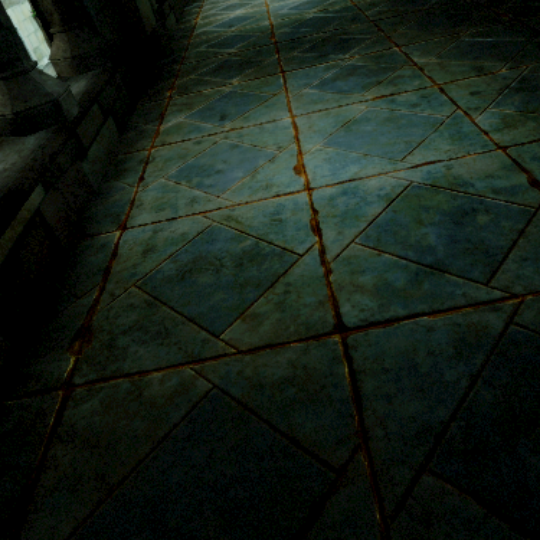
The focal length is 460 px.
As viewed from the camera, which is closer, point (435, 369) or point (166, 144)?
point (435, 369)

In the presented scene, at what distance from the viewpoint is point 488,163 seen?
1.90m

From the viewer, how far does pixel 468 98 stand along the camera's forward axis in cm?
241

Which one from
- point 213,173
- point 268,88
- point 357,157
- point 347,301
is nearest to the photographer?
point 347,301

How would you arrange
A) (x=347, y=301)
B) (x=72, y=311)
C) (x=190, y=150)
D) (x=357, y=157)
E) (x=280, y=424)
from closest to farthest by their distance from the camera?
(x=280, y=424)
(x=347, y=301)
(x=72, y=311)
(x=357, y=157)
(x=190, y=150)

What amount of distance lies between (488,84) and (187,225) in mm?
1849

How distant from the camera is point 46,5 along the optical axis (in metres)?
2.83

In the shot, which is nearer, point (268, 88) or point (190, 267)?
point (190, 267)

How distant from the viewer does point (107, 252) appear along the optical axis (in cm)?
203

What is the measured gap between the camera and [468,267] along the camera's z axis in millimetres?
1468

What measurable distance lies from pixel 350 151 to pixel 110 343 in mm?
1406

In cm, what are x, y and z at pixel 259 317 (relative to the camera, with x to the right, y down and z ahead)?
(-3, 16, 152)

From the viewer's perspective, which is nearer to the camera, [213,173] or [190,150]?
[213,173]

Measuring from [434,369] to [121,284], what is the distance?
120cm

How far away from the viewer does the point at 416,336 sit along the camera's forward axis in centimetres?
131

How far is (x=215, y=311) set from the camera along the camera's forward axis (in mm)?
1588

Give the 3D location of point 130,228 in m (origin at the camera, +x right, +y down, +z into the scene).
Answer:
(-0.63, -0.19, 2.14)

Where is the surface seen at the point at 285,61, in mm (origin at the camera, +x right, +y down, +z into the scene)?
(127, -1641, 3600)

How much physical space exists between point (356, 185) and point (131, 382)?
3.97 feet

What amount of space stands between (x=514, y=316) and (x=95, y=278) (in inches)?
60.3

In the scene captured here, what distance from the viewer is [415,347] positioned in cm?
128

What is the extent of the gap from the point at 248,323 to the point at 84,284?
77 cm

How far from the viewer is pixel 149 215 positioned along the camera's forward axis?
2198 mm
